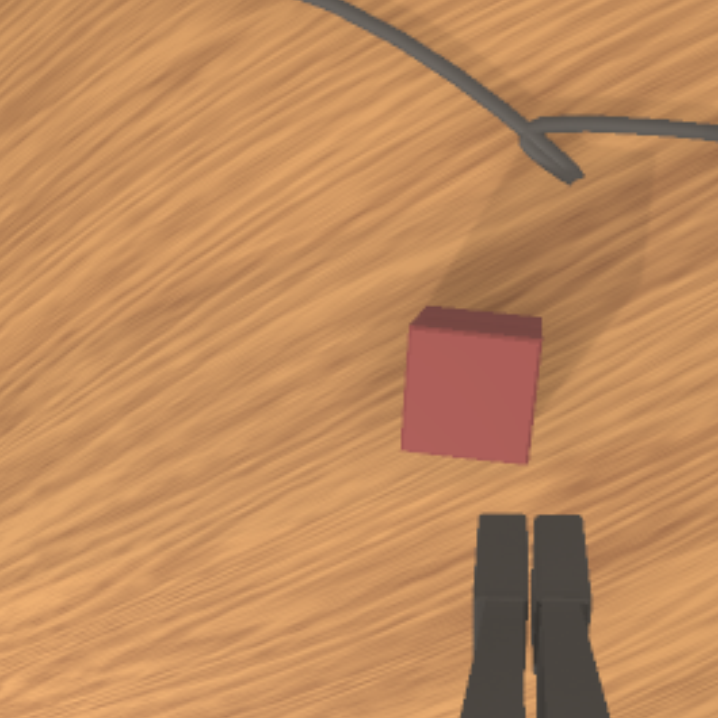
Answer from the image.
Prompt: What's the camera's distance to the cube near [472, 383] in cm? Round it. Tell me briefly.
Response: 24 cm.

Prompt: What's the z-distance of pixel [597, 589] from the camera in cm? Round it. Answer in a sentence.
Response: It's 29 cm away.

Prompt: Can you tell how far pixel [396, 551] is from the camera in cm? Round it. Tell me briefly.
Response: 31 cm or so.

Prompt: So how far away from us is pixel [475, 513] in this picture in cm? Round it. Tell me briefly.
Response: 30 cm.

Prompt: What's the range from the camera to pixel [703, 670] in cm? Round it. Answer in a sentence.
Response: The camera is 29 cm from pixel [703, 670].

